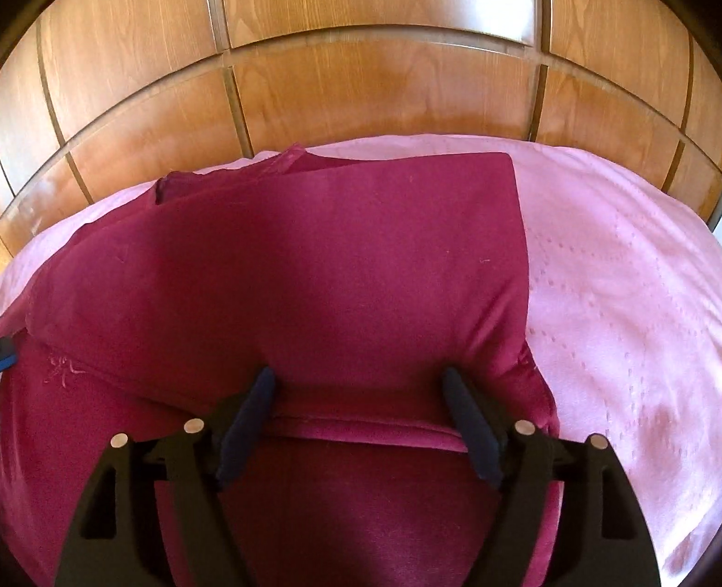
Is it the surface at (264, 329) or the surface at (185, 109) that's closer to the camera?
The surface at (264, 329).
What depth would a depth sensor at the camera report for the surface at (372, 123)?
About 0.283 meters.
Give me the range from the camera to the surface at (416, 430).
About 0.089 meters.
